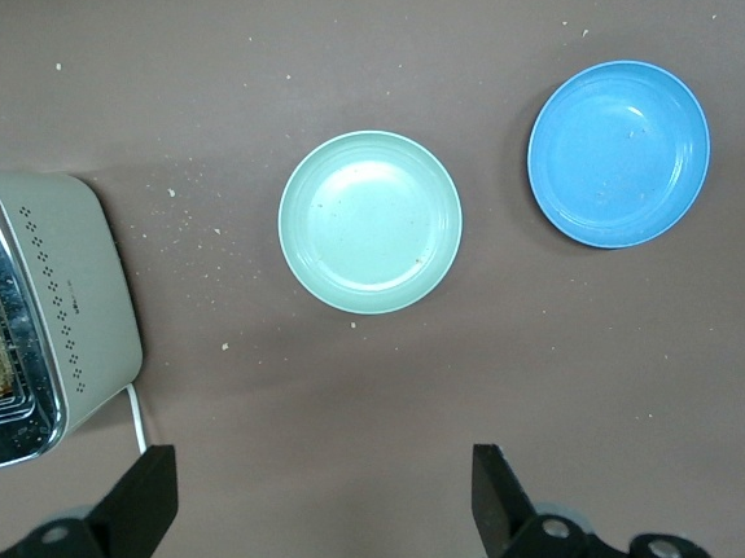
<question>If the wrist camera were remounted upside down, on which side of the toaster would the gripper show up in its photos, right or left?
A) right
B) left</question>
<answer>B) left</answer>
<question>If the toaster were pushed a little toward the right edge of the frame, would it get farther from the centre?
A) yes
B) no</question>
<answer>B) no</answer>
